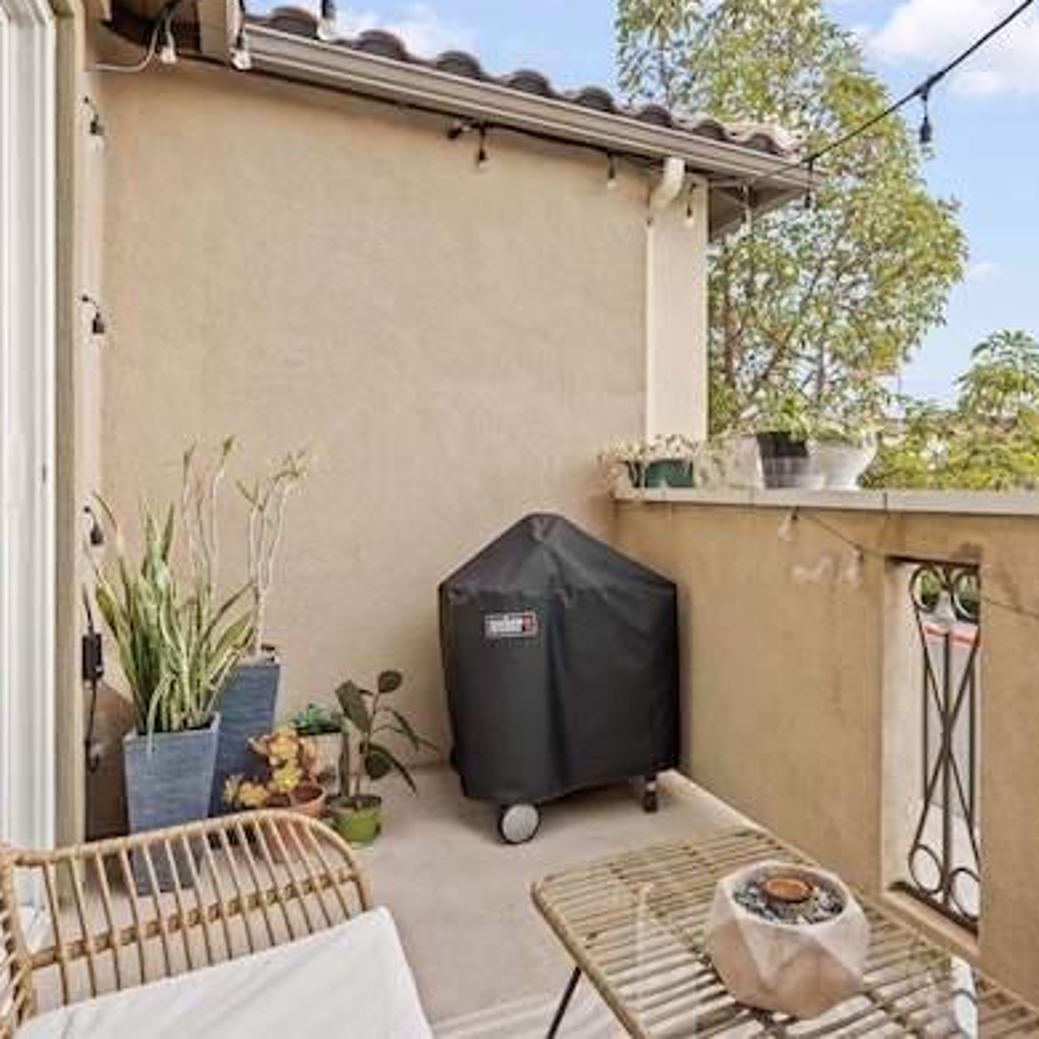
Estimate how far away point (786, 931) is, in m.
1.28
